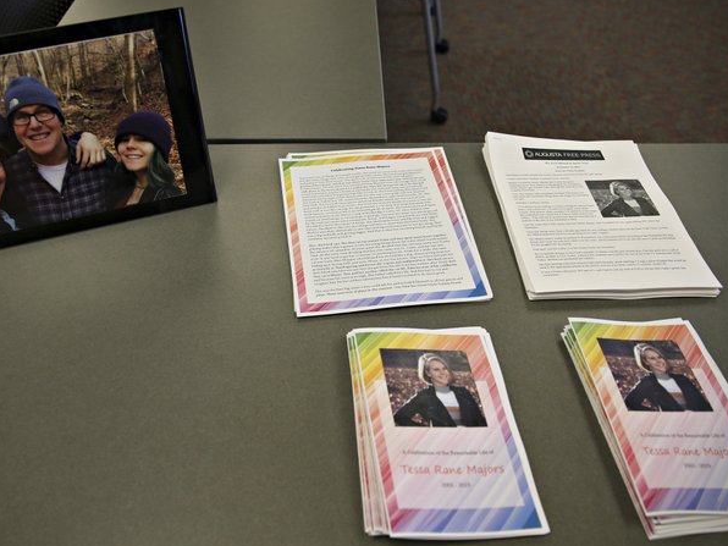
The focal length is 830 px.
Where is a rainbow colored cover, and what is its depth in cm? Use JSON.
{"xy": [433, 445], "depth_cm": 68.8}
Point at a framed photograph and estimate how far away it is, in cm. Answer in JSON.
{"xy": [59, 128], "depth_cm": 80.4}
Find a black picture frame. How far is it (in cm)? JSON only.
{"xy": [117, 100], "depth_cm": 81.2}
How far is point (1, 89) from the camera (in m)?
0.771
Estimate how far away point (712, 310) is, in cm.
79.8
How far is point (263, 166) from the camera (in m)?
0.945
